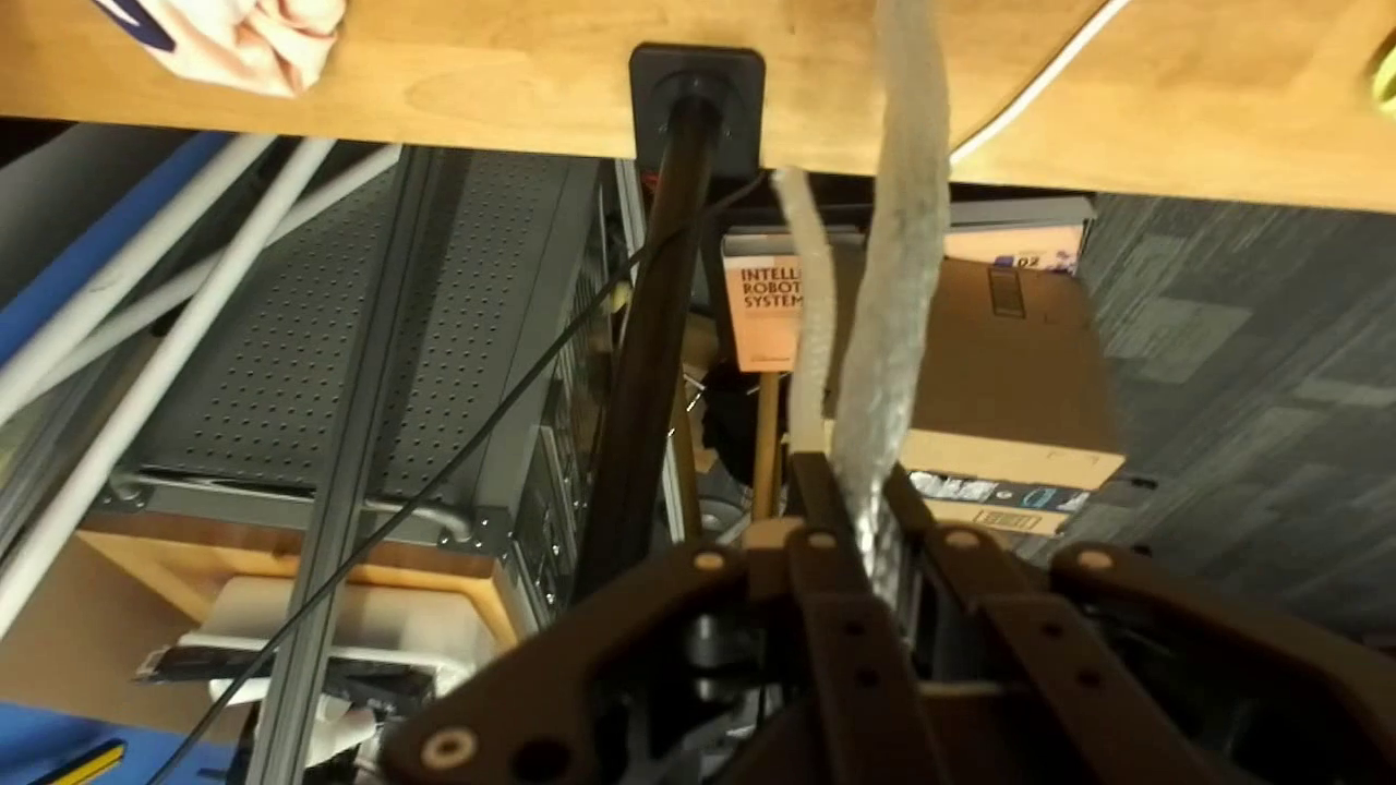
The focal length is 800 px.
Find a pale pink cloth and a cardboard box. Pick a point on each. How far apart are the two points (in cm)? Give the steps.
Pale pink cloth: pixel (254, 45), depth ≈ 42.2 cm
Cardboard box: pixel (1010, 450), depth ≈ 85.4 cm
Offset across the image ≈ 61.6 cm
Depth offset = 85.4 - 42.2 = 43.2 cm
Straight-line distance = √(offset across the image² + depth offset²) = √(61.6² + 43.2²) = 75.2 cm
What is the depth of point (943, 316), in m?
0.934
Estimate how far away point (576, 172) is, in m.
1.374
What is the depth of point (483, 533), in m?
0.960
